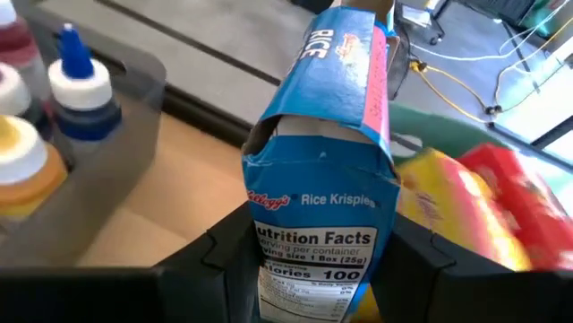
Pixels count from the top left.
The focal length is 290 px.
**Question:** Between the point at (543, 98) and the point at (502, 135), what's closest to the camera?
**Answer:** The point at (502, 135).

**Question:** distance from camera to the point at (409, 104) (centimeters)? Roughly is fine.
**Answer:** About 199 centimeters.

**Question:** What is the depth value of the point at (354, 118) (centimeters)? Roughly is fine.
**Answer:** About 6 centimeters.

